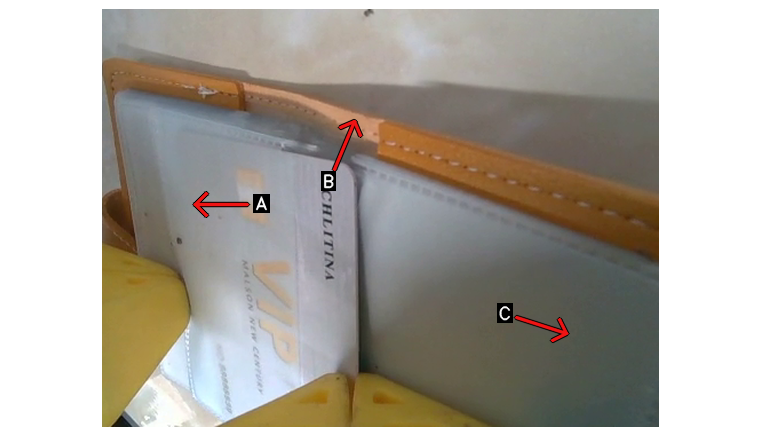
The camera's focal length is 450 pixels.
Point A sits 106 mm from the camera.
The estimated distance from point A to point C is 85 mm.
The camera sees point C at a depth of 62 mm.
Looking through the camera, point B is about 81 mm away.
